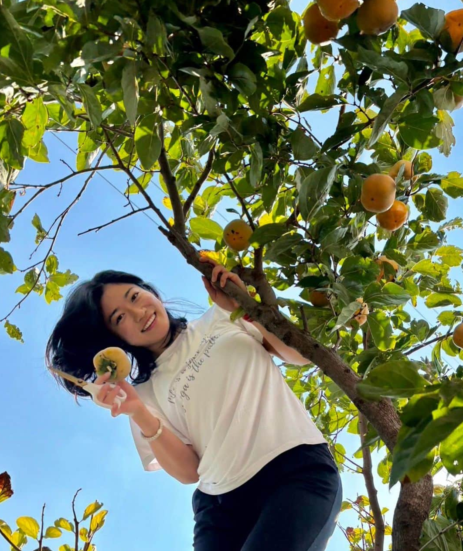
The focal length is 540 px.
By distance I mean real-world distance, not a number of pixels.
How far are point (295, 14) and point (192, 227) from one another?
68 cm

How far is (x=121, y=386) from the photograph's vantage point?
162 centimetres

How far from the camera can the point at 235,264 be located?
156 centimetres

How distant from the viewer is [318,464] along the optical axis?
1.40 m

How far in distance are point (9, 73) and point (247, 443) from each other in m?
1.09

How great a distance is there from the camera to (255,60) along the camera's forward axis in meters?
1.23

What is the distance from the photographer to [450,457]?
0.64m

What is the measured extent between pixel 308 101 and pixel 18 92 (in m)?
0.66

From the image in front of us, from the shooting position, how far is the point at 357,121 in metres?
1.74

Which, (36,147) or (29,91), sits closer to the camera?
(29,91)

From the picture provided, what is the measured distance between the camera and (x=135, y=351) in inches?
75.4

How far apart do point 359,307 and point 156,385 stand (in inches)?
35.7

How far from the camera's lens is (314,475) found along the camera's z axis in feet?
4.52

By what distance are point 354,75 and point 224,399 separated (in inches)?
38.3

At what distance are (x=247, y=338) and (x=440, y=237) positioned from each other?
67 centimetres

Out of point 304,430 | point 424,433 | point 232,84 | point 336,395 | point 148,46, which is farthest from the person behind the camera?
point 336,395

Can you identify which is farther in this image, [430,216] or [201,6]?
[430,216]

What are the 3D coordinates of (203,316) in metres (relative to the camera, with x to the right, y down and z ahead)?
(-0.11, 0.15, 2.02)

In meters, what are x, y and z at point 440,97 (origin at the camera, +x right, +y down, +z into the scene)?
(0.45, -0.39, 1.17)

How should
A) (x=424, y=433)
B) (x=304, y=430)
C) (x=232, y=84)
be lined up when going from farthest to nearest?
(x=304, y=430)
(x=232, y=84)
(x=424, y=433)

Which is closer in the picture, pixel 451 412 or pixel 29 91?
pixel 451 412

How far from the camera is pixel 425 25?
3.66 ft

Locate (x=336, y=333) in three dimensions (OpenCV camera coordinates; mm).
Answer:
(313, 173, 1608)
